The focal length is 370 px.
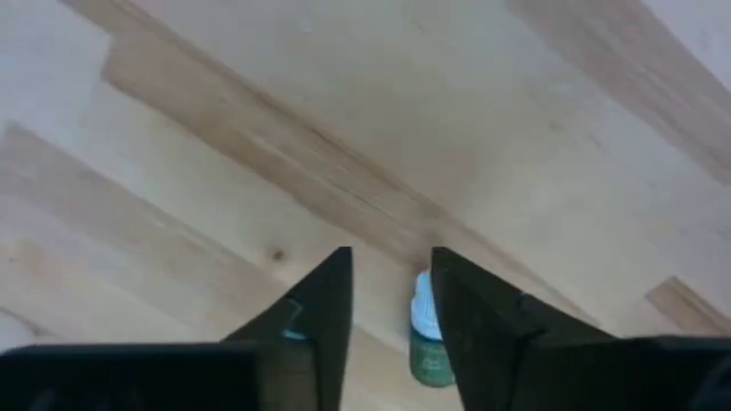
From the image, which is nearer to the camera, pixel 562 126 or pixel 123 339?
pixel 562 126

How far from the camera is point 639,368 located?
0.039 metres

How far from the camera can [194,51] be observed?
0.103 meters

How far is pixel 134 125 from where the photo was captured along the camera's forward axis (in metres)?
0.114

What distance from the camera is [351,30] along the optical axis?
9.7cm

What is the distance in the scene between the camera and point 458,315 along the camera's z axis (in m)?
0.087

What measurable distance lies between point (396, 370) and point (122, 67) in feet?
0.477

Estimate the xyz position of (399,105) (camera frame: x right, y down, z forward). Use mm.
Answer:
(10, -28, 106)

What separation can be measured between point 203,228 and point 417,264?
0.075m

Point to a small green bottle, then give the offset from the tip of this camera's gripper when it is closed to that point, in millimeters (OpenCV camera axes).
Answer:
[428, 341], offset (10, 26, 11)

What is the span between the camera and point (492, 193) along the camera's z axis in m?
0.116

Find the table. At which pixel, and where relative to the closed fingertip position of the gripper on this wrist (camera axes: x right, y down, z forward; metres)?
(229, 136), offset (-0.051, -0.039, 0.004)

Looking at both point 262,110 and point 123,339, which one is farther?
point 123,339

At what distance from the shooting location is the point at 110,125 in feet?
0.375

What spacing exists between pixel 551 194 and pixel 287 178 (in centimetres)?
8.2

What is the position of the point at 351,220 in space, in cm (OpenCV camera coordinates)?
(-0.4, 0.5, 12.4)

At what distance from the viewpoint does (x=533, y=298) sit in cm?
7.5

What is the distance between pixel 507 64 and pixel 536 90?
1.1 centimetres

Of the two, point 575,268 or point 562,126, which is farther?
point 575,268
